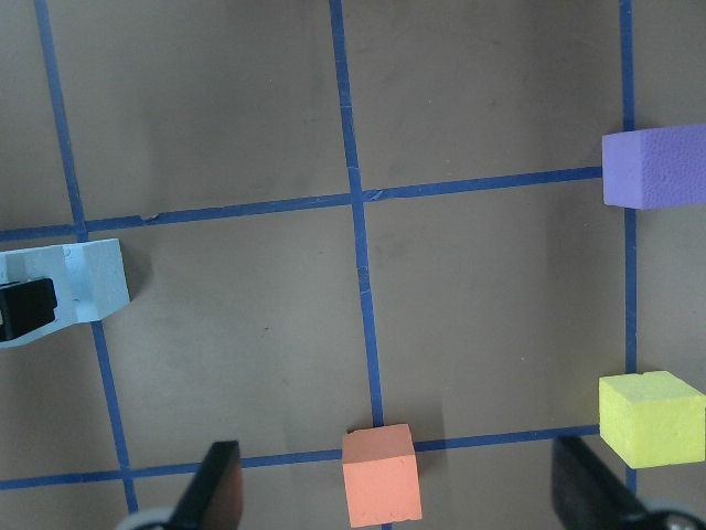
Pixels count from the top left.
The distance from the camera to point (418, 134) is 43.4 cm.
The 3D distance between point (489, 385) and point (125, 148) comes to 38.5 cm.
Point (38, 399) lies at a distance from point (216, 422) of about 16.8 cm.
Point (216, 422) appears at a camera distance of 48.1 cm.
